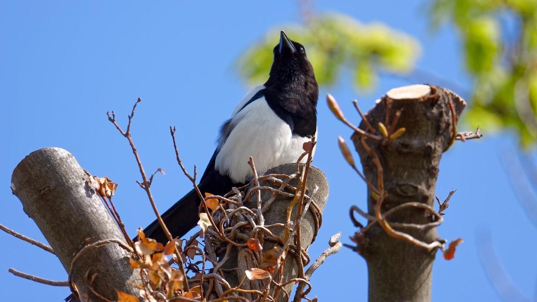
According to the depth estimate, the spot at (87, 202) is 104 centimeters from the camera.
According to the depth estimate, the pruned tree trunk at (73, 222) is 103 centimeters from the camera.
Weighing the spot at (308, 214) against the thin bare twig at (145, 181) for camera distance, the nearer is the thin bare twig at (145, 181).
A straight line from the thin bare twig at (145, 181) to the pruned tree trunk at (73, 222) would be 11 centimeters long.
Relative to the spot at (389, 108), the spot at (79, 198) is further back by 17 centimeters.
